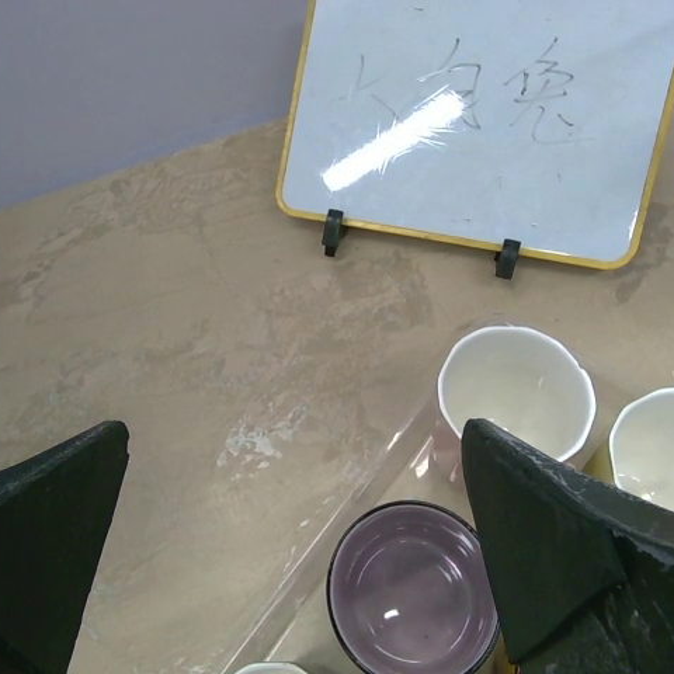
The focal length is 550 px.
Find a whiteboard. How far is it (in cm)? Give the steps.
Pixel: (473, 122)
Edges: (298, 75), (656, 137)
Apparent size = sqrt((656 - 298)^2 + (137 - 75)^2) = 363 px
Real size ≈ 29.2 cm
Depth = focal length * real size / apparent size = 550 * 29.2 / 363 = 44.2 cm
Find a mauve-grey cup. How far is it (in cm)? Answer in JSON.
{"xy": [410, 603], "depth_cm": 29.8}
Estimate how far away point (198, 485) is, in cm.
40.3
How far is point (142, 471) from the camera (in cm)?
41.4
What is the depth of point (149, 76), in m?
0.52
